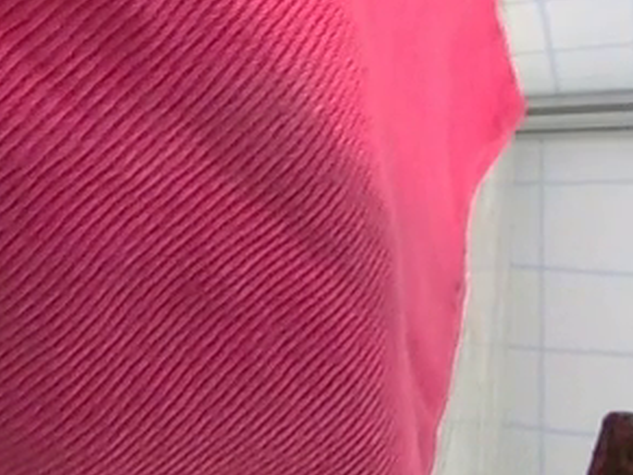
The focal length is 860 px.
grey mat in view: no
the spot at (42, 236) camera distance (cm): 9
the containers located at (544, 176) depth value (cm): not in this picture
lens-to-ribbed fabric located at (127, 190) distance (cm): 9
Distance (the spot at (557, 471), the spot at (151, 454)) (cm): 71
